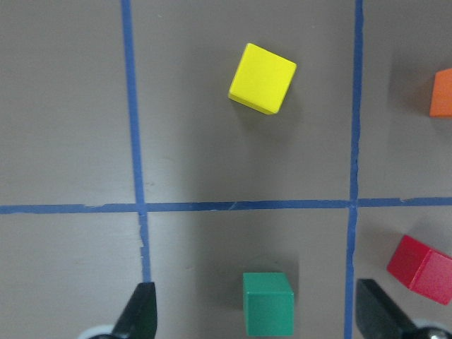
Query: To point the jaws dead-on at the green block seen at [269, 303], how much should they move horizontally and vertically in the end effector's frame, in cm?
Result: 2.9 cm to the right, then 9.8 cm down
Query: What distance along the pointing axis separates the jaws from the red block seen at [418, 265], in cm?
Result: 18.2 cm
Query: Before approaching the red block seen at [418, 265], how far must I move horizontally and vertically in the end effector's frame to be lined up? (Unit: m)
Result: 0.188 m to the right, then 0.063 m down
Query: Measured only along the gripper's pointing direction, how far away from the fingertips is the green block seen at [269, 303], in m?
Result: 0.167 m
